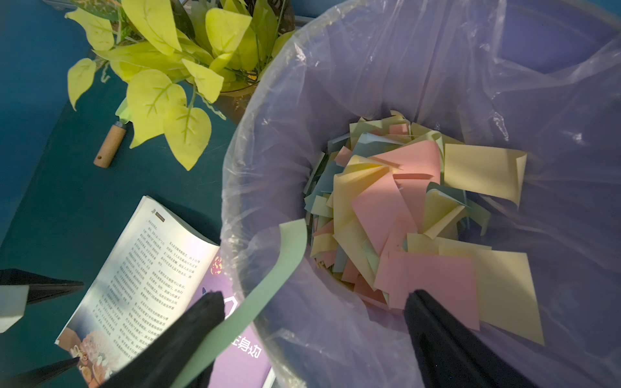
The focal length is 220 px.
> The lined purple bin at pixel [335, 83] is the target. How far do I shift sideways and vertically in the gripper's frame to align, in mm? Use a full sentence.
The in-plane displacement from the gripper axis to the lined purple bin at pixel [335, 83] amounts to 18 mm right and 78 mm up.
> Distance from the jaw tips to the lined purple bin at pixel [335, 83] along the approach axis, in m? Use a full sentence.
To be level with the lined purple bin at pixel [335, 83], the gripper must still advance 0.124 m.
